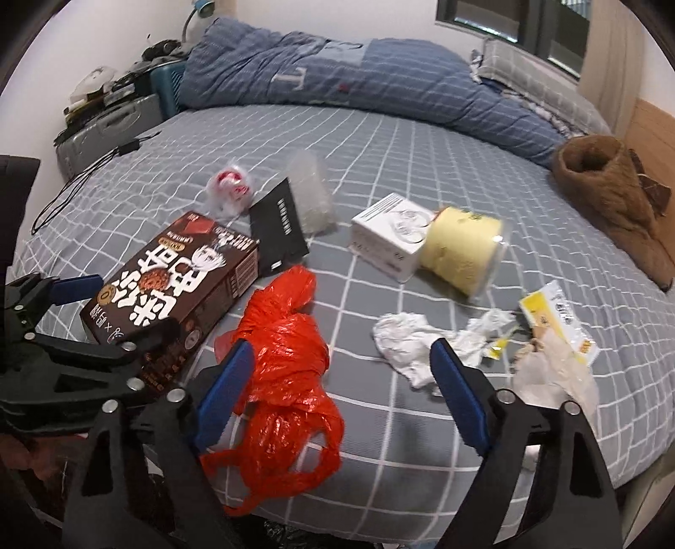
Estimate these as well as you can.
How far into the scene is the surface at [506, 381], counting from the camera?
~0.167 metres
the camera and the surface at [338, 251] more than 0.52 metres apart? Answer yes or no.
No
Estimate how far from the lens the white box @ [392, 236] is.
~0.227 metres
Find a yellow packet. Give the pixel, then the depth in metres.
[556, 320], 0.208 metres
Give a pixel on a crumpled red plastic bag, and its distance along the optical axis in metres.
[287, 362], 0.138 metres
